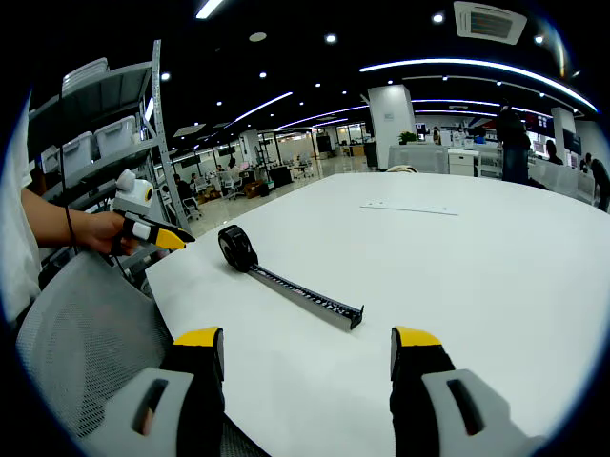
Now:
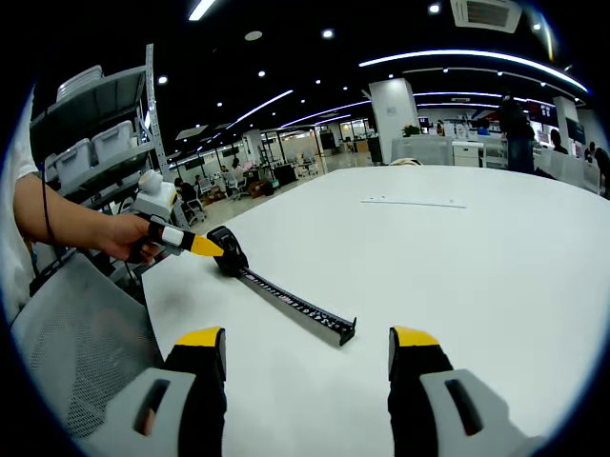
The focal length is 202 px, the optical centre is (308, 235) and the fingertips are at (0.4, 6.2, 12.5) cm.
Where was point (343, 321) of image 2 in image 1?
[352, 308]
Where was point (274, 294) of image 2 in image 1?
[286, 288]
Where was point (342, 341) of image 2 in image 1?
[352, 325]
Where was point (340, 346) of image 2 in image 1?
[350, 329]
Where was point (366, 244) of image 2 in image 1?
[367, 245]
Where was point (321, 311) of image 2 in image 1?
[332, 301]
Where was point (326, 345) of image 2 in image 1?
[337, 329]
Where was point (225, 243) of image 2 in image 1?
[238, 241]
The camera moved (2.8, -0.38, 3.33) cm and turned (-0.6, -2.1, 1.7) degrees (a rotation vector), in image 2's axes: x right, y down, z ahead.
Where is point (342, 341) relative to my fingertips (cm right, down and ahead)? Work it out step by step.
Match in image 1: (352, 325)
Lens distortion: too large to triangulate
Depth by eye ≈ 17.6 cm
Right of the camera ≈ 3.4 cm
Down from the camera ≈ 10.3 cm
Offset = (right, down, depth) - fingertips = (3.4, 10.3, 17.6) - (0.4, 6.2, 12.5) = (3.0, 4.1, 5.1) cm
Between the fingers? no
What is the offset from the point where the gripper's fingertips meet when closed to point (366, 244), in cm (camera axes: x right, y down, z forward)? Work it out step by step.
Match in image 1: (367, 245)
Lens distortion: small
Corrected for the turn = (367, 245) rotated by (0.6, 2.1, -1.7) degrees = (375, 241)
Parallax in x = 375 - 366 = 9 px, too small to triangulate
Depth by eye ≈ 34.5 cm
Right of the camera ≈ 10.2 cm
Down from the camera ≈ 1.5 cm
Offset = (right, down, depth) - fingertips = (10.2, 1.5, 34.5) - (0.4, 6.2, 12.5) = (9.8, -4.7, 22.0) cm
Between the fingers? no
